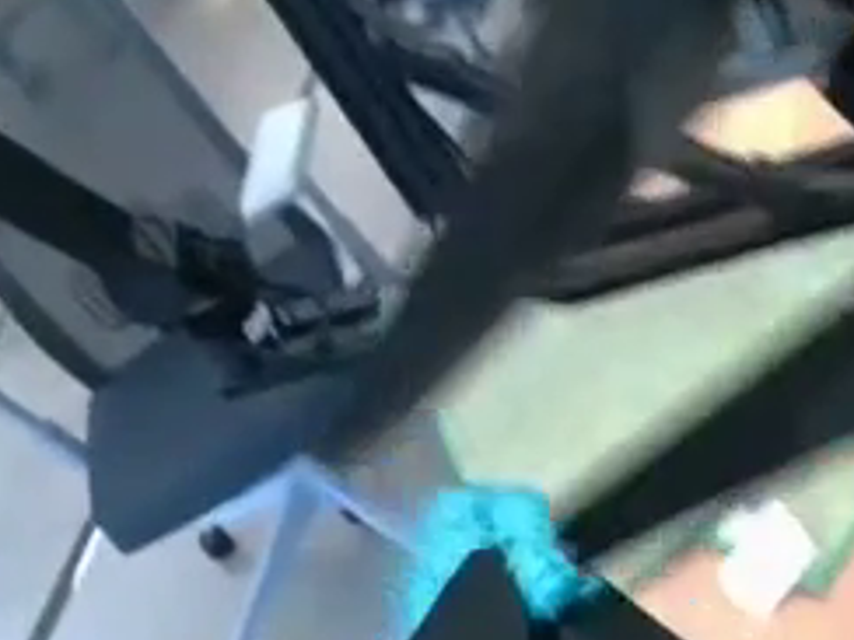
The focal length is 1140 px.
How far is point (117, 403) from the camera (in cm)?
201.1
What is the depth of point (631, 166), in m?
0.13
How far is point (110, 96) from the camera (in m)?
1.88
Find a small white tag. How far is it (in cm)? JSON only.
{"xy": [768, 540], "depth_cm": 57.8}
